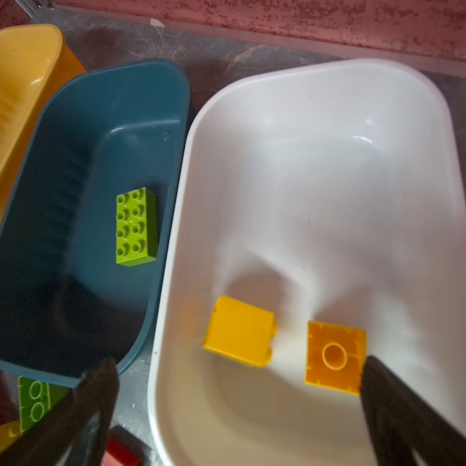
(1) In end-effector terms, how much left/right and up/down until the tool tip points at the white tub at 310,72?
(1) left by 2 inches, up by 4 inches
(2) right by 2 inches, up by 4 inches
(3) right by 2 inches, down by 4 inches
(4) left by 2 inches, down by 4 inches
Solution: 2
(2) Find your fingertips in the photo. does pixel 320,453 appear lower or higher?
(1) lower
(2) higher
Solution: 1
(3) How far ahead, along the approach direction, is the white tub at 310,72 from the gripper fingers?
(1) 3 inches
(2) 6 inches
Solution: 2
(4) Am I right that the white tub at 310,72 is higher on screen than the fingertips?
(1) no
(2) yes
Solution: 2
